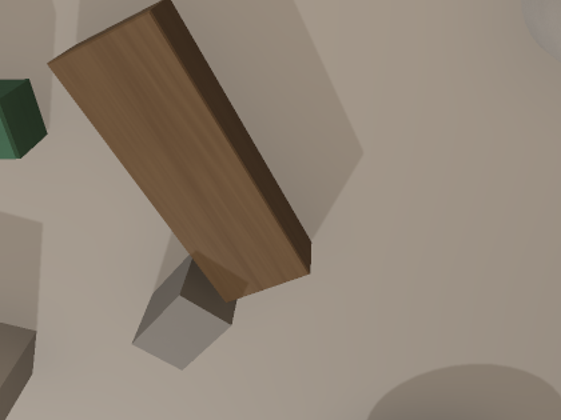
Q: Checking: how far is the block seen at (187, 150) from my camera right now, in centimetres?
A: about 20.0cm
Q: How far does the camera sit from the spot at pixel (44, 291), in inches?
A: about 11.2in
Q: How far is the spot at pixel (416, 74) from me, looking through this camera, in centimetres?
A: about 20.1cm
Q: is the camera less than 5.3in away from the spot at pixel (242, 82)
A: no
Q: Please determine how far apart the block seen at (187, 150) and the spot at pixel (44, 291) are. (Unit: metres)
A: about 0.142m
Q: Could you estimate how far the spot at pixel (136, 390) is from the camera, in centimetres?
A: about 32.9cm
